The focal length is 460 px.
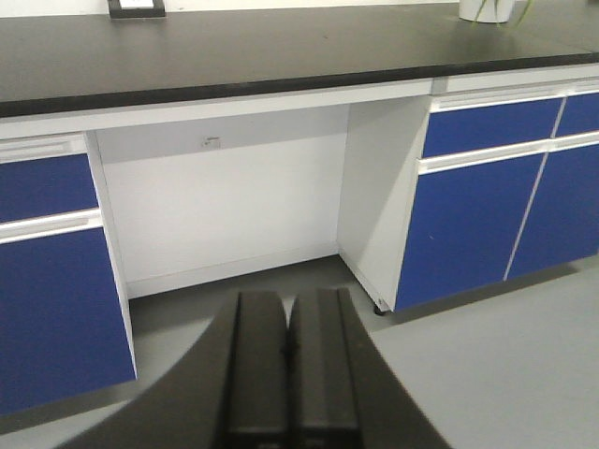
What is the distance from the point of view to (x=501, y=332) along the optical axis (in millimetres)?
1346

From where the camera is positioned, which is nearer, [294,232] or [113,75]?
[113,75]

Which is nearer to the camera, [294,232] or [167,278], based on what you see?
[167,278]

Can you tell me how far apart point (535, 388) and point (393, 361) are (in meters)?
0.352

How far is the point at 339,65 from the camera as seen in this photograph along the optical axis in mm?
905

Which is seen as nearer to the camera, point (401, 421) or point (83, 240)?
point (401, 421)

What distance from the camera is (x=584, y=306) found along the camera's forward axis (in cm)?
144.8

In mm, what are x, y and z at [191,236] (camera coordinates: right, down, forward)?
(-284, 92, 1366)

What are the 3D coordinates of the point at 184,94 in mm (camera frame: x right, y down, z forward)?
(-171, -184, 773)

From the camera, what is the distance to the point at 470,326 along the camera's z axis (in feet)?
4.460

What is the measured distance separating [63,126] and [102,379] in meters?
0.592

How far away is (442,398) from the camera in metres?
1.146

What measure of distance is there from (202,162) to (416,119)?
567 millimetres

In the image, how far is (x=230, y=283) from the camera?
150.8 cm

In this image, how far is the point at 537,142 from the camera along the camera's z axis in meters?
1.160

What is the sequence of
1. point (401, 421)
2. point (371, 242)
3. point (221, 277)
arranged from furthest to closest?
point (221, 277), point (371, 242), point (401, 421)

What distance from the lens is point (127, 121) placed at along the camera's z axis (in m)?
0.768

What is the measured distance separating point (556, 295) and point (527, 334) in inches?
9.55

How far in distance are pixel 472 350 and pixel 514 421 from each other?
21.9 centimetres

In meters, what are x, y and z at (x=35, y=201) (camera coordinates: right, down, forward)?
(-0.431, -0.006, 0.798)

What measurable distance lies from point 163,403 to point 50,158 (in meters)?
0.801

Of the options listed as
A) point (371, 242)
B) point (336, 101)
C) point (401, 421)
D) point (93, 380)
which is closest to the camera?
point (401, 421)

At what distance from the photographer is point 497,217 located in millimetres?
1246
